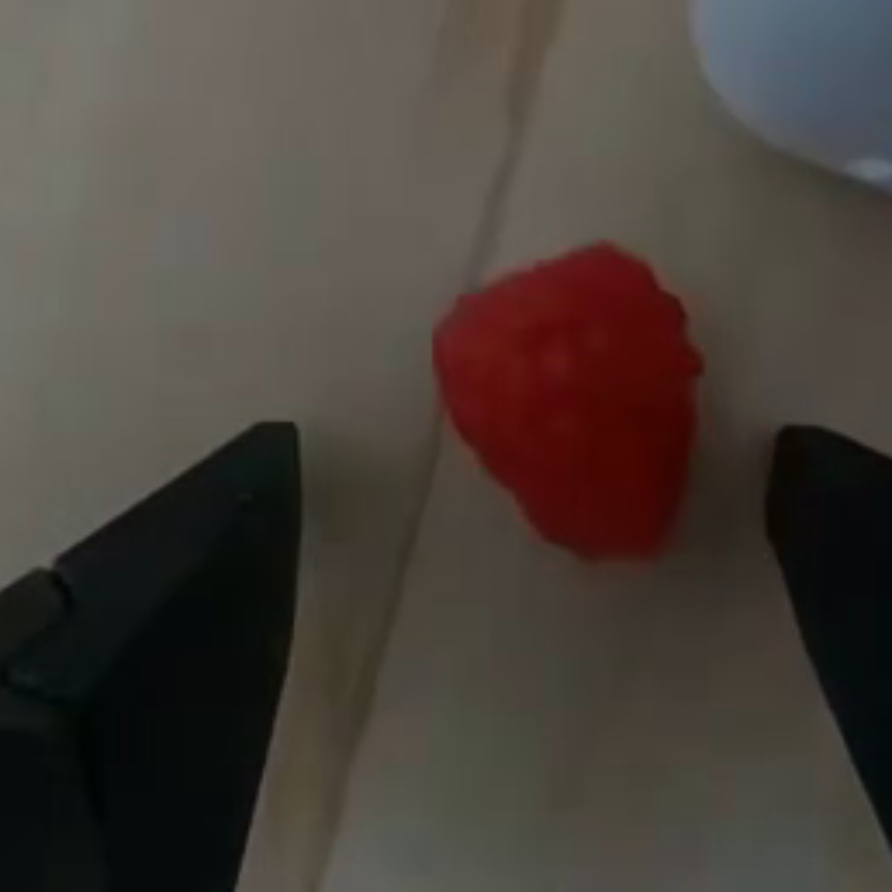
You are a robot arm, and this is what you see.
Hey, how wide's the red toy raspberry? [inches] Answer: 0.9 inches
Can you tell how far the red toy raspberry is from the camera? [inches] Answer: 4.1 inches
